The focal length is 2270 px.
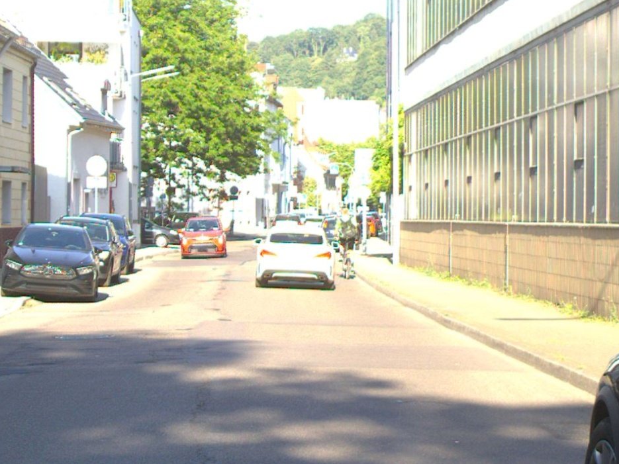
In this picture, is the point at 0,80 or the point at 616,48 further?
the point at 0,80

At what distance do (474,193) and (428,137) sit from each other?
13021 mm

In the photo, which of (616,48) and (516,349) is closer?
(516,349)

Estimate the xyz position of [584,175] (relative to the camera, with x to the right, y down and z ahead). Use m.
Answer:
(4.43, -0.91, 36.71)

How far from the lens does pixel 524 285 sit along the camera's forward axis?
42.8m

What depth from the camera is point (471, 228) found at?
53.0 meters

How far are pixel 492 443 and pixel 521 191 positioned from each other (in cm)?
2871

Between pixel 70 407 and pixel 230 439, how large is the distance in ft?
10.1

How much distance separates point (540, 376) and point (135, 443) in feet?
27.7

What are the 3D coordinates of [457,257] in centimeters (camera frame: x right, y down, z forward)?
(368, 63, 5665)

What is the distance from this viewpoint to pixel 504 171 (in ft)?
156

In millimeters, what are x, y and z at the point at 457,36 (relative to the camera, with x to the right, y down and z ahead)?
(3731, -4904, 57262)

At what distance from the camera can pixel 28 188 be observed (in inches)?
2437

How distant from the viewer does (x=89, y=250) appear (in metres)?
42.7

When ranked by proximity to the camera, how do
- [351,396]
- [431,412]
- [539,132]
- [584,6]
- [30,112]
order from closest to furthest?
[431,412], [351,396], [584,6], [539,132], [30,112]

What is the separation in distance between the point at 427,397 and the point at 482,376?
9.32 ft

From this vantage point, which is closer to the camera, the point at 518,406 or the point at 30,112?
the point at 518,406

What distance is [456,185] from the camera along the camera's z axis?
5779cm

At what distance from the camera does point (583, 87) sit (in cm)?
3673

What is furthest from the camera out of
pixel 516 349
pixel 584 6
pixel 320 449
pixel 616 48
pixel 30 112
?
pixel 30 112

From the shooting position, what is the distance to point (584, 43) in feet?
120

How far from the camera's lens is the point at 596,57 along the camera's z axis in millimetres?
35678

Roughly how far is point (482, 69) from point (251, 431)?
36.3 m
